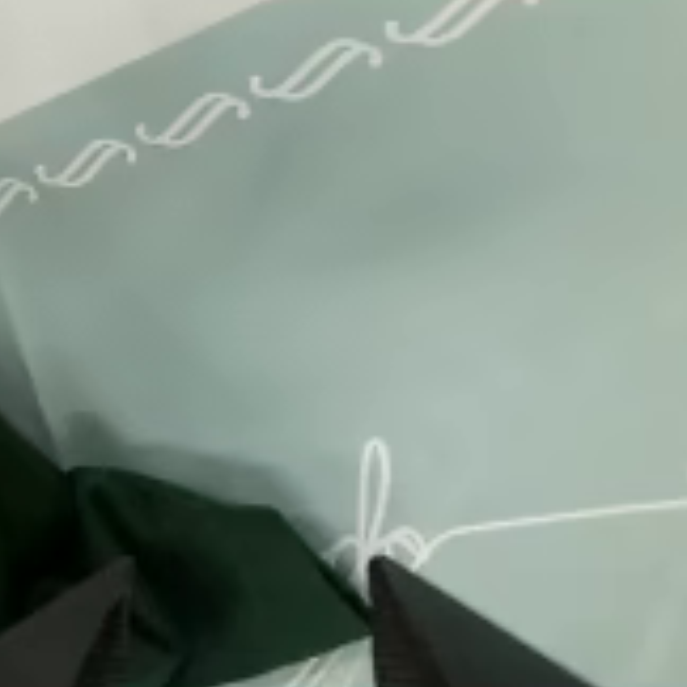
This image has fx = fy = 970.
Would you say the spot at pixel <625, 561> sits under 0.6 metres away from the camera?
yes
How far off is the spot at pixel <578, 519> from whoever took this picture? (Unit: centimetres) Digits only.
24.3
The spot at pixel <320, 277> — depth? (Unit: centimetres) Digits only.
25.3
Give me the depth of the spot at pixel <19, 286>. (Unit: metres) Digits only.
0.290
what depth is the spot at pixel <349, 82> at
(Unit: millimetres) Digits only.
238
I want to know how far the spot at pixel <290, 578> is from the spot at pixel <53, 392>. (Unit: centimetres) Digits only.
9.5
